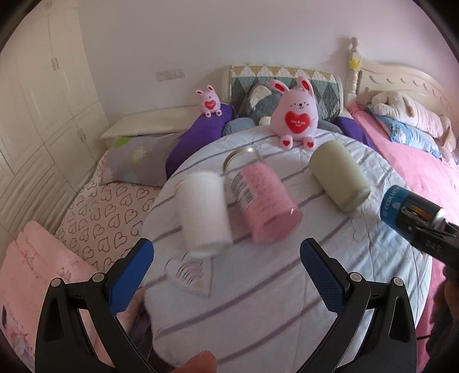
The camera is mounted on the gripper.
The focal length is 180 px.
Vertical direction of the pink rabbit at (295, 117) from the pink jar in the frame: up
In camera directions, the pink rabbit at (295, 117) must be moved to the white cup at (200, 194) by 18.2 centimetres to the left, 16.2 centimetres down and 12.7 centimetres back.
Horizontal move in the image needed to bring the white cup to the pink jar: right.
the depth move for the pink rabbit to reach the pink jar, relative to the camera, is closer
